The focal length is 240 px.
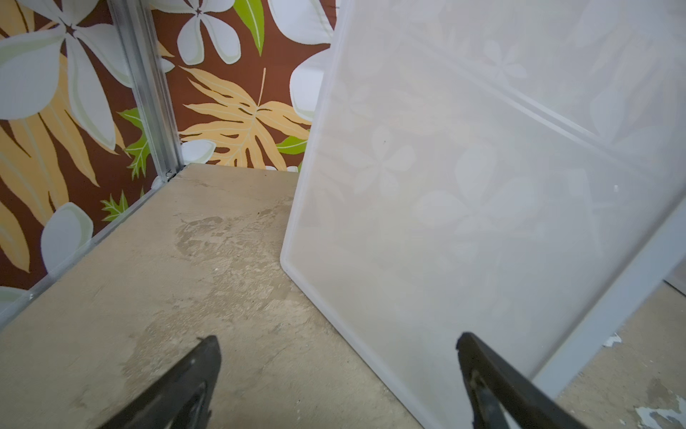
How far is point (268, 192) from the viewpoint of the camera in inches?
16.25

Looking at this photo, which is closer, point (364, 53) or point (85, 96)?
point (364, 53)

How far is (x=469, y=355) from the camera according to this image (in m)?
0.087

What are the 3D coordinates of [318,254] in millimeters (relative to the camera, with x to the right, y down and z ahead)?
(-22, 39, 234)

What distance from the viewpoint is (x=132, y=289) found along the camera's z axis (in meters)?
0.237

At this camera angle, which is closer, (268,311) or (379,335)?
(379,335)

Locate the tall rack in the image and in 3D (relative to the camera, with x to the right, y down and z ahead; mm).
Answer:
[464, 185], at (75, -15, 146)

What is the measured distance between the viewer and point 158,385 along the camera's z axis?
0.068m

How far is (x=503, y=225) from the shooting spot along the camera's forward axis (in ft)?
0.441

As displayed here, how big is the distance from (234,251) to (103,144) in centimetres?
26.0

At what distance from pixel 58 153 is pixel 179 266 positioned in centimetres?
20.3

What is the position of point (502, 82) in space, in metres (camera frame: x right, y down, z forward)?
(0.088, -0.066, 0.130)

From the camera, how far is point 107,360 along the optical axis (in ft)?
0.607

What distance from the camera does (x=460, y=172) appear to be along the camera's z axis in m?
0.147

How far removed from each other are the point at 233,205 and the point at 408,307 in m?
0.300

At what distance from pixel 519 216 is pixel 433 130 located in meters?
0.069

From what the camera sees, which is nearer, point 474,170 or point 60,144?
point 474,170

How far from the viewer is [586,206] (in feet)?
0.370
